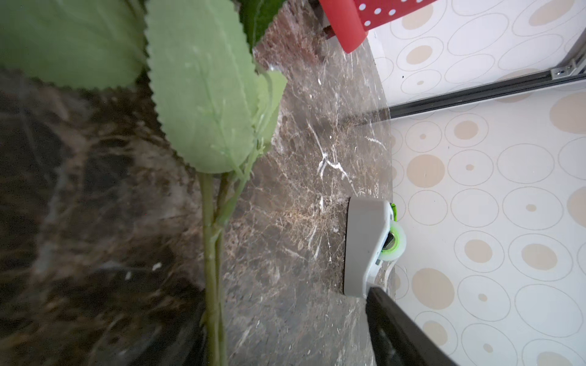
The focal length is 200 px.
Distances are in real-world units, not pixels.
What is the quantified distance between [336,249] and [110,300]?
207 millimetres

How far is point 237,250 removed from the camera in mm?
115

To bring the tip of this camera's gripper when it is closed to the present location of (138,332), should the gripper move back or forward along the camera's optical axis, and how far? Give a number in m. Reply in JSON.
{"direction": "back", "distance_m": 0.021}

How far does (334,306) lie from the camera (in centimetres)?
22.5

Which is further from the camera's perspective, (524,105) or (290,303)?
(524,105)

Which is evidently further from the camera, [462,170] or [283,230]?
[462,170]

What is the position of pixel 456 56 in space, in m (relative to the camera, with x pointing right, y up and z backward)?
(0.425, 0.304, -0.524)

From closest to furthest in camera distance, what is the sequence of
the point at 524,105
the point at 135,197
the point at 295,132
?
1. the point at 135,197
2. the point at 295,132
3. the point at 524,105

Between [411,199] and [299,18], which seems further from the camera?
[411,199]

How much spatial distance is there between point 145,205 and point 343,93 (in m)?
0.274

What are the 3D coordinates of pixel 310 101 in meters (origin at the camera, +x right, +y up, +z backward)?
(0.020, 0.074, -0.200)

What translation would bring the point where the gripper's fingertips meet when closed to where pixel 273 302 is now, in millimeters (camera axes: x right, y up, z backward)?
(-11, -25, -43)

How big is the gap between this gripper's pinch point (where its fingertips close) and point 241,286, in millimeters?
35

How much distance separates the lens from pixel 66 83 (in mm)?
62

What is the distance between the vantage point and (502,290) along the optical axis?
52.6 cm

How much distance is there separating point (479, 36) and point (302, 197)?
613mm

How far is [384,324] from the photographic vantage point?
0.078 metres

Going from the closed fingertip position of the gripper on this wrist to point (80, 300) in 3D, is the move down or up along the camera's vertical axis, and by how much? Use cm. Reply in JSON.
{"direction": "up", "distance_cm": 1.7}

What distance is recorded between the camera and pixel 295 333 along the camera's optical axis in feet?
0.520

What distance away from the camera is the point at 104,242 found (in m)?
0.068

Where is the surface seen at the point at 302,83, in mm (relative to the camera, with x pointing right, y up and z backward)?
(12, 85, -188)

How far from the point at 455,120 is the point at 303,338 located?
2.519ft

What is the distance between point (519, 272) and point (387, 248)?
0.544 meters

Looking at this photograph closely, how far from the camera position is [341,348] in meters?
0.233

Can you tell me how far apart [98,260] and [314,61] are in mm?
221

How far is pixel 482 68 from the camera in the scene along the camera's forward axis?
1.801 feet

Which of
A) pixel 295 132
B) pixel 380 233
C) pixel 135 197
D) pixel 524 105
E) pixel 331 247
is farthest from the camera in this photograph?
pixel 524 105
